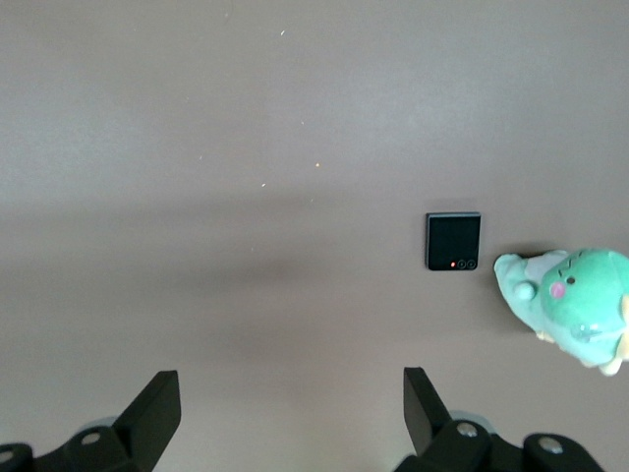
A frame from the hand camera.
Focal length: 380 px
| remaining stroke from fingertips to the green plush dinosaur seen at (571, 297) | 22.4 cm |
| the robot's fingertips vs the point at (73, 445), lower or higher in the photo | higher |
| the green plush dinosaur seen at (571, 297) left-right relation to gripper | right |
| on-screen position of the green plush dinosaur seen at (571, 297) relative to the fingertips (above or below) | above |
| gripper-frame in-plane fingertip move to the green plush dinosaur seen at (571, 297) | right 27.8 cm; down 2.9 cm |
